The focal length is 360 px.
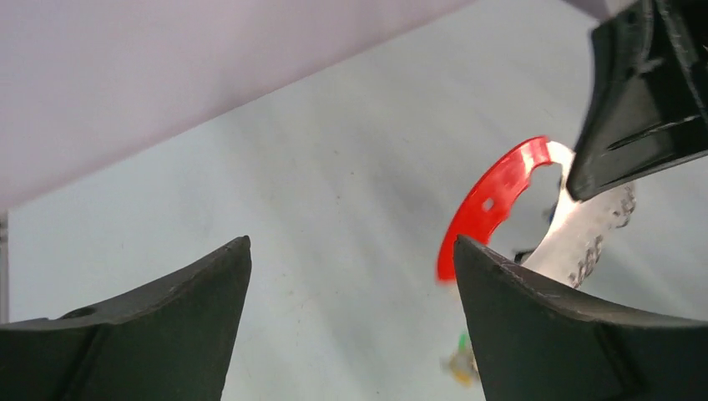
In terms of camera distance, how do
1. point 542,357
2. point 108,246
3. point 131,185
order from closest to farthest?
point 542,357, point 108,246, point 131,185

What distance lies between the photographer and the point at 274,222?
0.533 metres

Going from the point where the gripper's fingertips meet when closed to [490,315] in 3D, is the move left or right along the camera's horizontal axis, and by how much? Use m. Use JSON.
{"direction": "right", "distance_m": 0.043}

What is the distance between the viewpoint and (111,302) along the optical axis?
8.1 centimetres

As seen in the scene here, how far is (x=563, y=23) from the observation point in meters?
0.706

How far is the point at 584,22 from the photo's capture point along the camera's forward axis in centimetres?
70.3

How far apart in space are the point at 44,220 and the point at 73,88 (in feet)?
0.722

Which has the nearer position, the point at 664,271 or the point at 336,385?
the point at 336,385

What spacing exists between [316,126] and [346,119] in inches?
2.11

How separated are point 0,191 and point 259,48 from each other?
1.555 feet

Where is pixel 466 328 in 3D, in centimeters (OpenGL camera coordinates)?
(13.2, -15.4, -43.2)

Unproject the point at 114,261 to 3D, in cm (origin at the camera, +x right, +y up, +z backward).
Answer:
(-35.4, -8.9, -52.1)

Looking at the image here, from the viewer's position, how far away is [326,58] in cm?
68.6

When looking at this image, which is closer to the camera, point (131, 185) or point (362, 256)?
point (362, 256)

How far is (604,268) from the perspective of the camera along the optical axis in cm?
45.6

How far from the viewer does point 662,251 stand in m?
0.461

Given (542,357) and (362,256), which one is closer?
(542,357)

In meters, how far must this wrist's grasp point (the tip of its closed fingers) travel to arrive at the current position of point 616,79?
0.214

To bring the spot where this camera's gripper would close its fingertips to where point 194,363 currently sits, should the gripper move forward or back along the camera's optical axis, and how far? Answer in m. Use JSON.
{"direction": "back", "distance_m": 0.052}

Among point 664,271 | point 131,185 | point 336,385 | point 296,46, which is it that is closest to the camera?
point 336,385

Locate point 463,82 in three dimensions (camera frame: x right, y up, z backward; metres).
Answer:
(0.194, 0.214, -0.647)

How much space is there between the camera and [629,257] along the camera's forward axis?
460mm

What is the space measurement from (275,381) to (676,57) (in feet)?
1.520

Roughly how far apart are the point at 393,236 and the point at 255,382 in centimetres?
25.2

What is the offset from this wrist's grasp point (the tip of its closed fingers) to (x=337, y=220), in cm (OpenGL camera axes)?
(-2.6, -1.0, -37.6)

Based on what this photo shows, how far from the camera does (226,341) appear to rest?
121mm

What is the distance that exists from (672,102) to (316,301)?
1.307 feet
